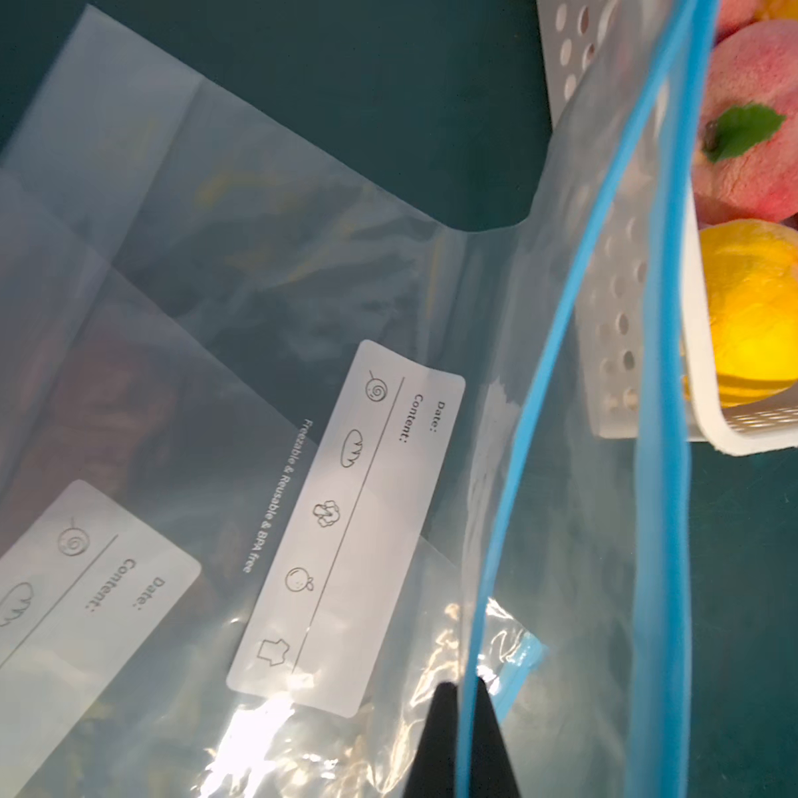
Input: Before I pick it up, is the white label wider than 110 mm? Return a boolean.
Output: False
Input: Determine the distance from the zip-top bag located at (313, 290) to the white label located at (346, 517). Give it in millimeters. Roughly is fine.
Output: 88 mm.
